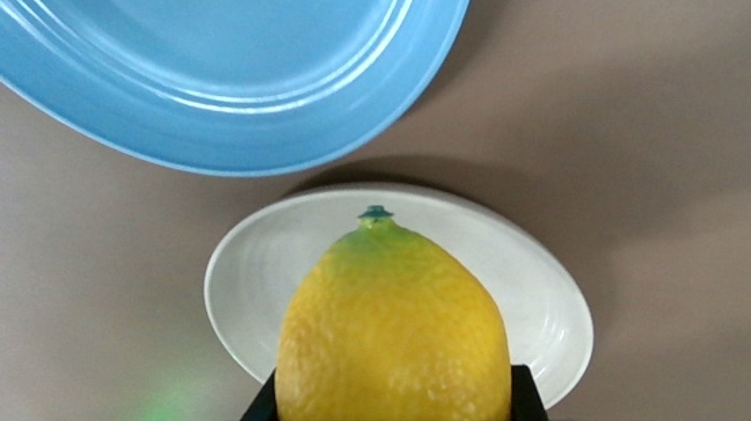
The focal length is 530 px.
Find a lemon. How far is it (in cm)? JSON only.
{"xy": [393, 368], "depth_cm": 10.7}
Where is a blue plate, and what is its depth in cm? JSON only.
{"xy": [218, 22], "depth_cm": 18.3}
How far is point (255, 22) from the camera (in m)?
0.182
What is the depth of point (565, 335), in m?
0.255
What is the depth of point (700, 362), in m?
0.288
